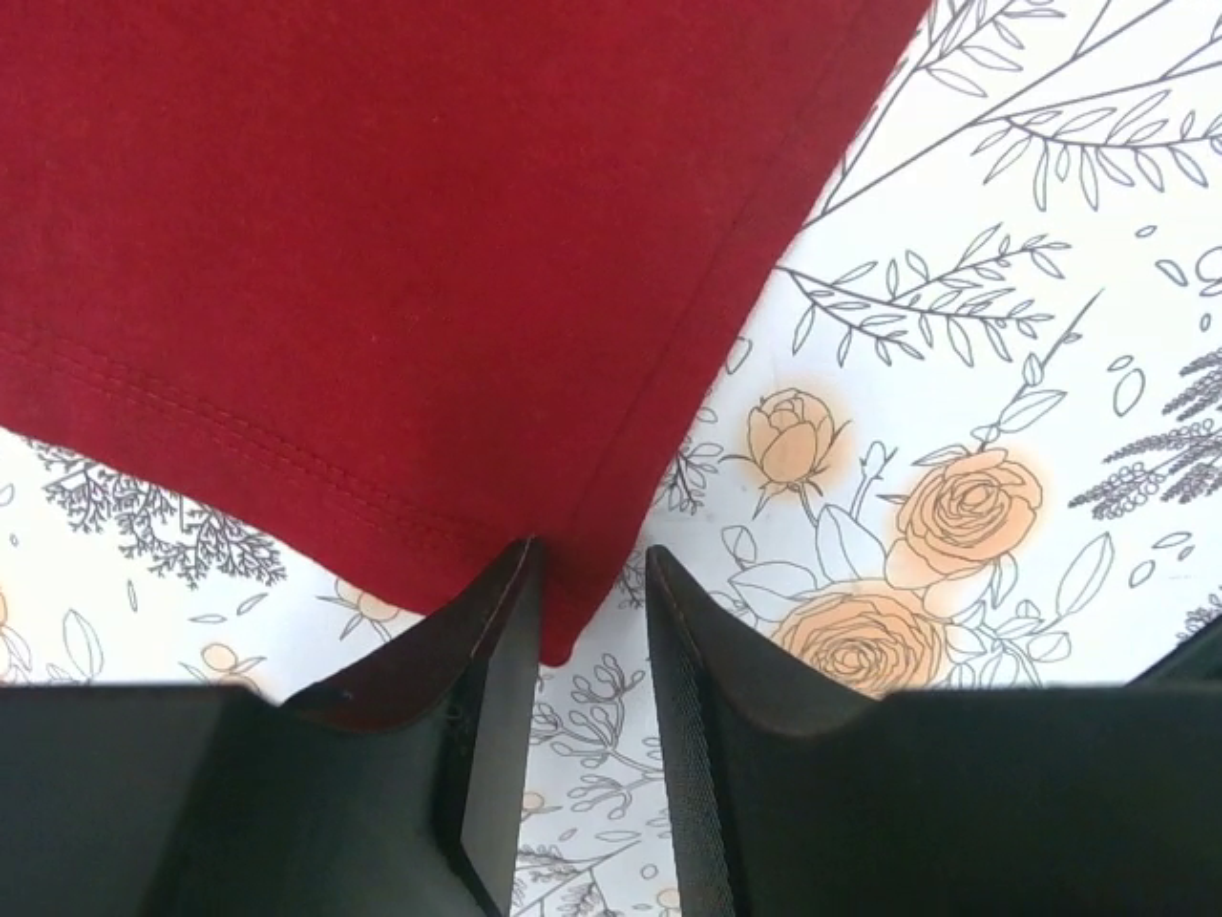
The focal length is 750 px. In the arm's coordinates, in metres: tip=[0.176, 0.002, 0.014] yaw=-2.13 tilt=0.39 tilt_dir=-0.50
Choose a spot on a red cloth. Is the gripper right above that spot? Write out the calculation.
Red cloth: at (392, 277)
Where the gripper would land: (589, 551)
Offset right in the image: about -0.033 m
Offset up in the image: about 0.055 m
Image right, in the arm's axes = (cos(yaw), sin(yaw)) = (cos(-2.13), sin(-2.13)) = (-0.531, -0.848)
Image up, in the arm's axes = (-sin(yaw), cos(yaw)) = (0.848, -0.531)
Move = offset right * image right + offset up * image up = -0.033 * (-0.531, -0.848) + 0.055 * (0.848, -0.531) = (0.064, -0.001) m
Target = tip + move = (0.176, 0.002) + (0.064, -0.001) = (0.240, 0.001) m
Distance to move = sqrt(0.064^2 + (-0.001)^2) = 0.064 m
Lined up (within 0.02 m)? 0.064 >= 0.02, so no
